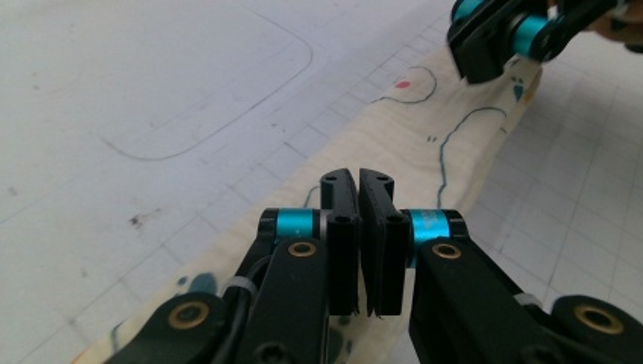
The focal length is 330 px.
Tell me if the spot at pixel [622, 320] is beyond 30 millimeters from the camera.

yes

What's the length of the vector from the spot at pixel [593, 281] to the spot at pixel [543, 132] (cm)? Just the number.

9.8

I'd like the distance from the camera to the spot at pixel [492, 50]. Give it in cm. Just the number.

13.8

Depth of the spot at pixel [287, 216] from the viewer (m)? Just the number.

0.081

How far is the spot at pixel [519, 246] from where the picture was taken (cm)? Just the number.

16.1

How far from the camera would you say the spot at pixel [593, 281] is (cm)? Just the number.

15.5

